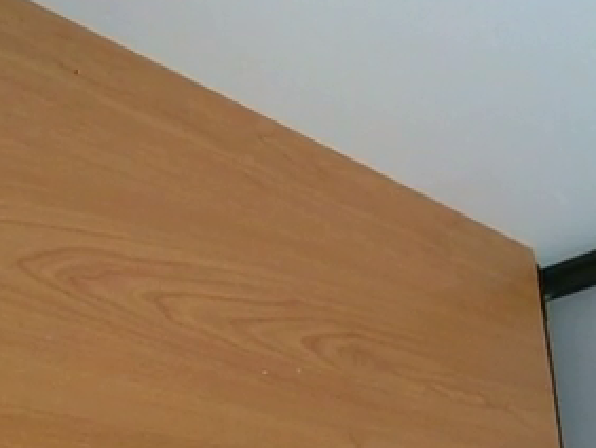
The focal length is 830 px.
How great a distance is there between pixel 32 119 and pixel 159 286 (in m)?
0.139

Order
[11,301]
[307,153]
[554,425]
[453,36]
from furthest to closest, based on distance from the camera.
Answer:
1. [554,425]
2. [307,153]
3. [453,36]
4. [11,301]

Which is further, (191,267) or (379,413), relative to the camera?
(379,413)

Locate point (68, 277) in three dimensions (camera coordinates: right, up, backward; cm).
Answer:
(-14.5, -3.4, -51.0)

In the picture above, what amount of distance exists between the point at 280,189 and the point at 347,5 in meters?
0.157

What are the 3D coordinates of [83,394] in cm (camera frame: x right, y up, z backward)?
(-13.1, -10.3, -48.5)

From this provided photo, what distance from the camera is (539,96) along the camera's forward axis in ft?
2.308

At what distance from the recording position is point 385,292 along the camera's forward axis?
73.4cm

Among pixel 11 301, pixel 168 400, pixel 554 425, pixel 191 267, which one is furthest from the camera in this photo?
pixel 554 425

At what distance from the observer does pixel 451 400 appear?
744 mm

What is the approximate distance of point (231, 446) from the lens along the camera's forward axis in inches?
21.65

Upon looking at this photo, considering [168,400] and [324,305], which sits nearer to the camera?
[168,400]

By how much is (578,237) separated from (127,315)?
0.567m

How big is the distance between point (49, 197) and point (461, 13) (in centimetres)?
31.4

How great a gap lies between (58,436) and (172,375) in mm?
97

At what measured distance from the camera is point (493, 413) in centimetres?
78.2

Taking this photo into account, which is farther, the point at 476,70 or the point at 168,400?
the point at 476,70

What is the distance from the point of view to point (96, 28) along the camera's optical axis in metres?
0.606

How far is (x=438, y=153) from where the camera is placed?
0.773 m

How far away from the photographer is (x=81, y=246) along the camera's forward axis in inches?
20.70

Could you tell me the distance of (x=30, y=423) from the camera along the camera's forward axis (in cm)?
45.3

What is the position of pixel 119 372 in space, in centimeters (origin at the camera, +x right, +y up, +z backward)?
(-11.3, -9.4, -50.9)

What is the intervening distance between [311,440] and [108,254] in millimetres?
206
